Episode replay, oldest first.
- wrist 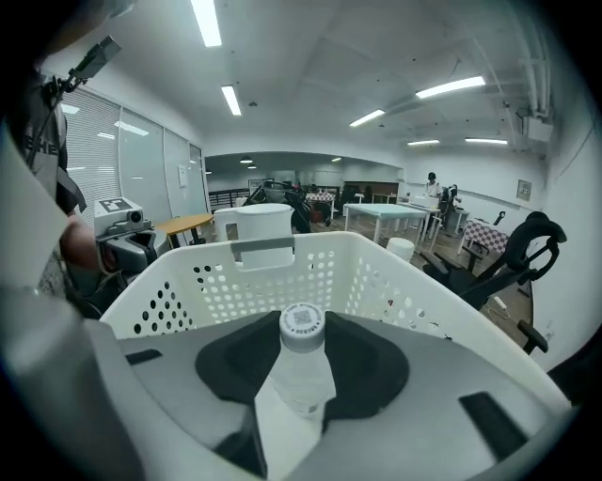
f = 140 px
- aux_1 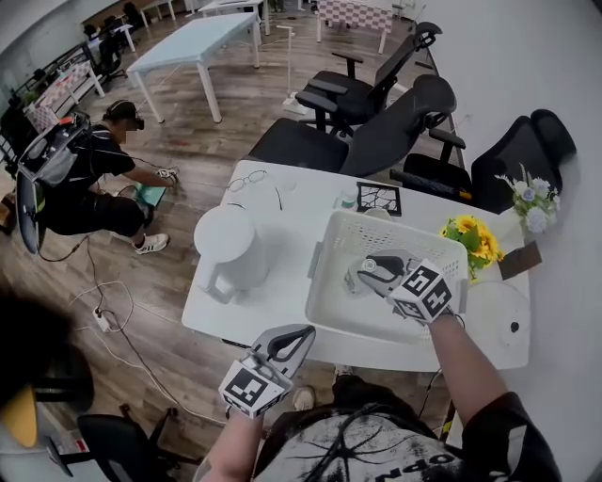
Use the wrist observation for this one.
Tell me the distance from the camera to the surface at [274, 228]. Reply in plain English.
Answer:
Along the camera's viewing axis, the surface at [274, 228] is 0.32 metres out.
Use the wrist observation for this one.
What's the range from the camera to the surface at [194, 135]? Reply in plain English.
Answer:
The depth of the surface at [194, 135] is 2.81 metres.
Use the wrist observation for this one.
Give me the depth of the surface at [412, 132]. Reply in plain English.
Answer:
Seen from the camera, the surface at [412, 132] lies at a depth of 3.42 metres.
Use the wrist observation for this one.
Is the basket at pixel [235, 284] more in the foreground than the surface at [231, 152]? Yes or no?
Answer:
Yes
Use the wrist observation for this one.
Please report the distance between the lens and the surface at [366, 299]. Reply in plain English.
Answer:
As far as I can tell, the surface at [366, 299] is 0.18 metres from the camera.
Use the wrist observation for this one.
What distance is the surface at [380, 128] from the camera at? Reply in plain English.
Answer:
Looking through the camera, the surface at [380, 128] is about 3.95 metres away.
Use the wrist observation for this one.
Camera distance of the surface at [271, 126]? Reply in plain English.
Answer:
From where the picture was taken, the surface at [271, 126] is about 3.70 metres away.
